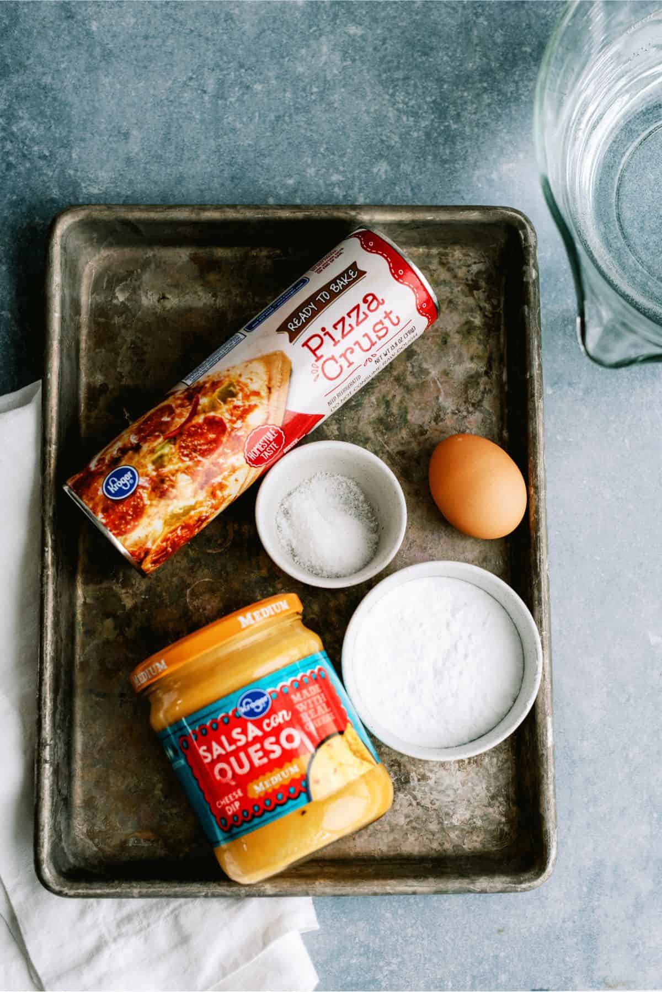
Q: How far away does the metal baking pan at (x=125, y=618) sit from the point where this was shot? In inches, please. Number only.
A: 22.7
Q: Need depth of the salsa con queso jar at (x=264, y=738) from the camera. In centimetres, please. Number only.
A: 51.7
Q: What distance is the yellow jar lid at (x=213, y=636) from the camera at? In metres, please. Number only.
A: 0.520
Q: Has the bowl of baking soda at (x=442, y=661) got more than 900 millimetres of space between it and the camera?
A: no
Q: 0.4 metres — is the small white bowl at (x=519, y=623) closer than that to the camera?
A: no
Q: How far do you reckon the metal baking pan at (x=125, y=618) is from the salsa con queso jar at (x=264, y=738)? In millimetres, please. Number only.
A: 104
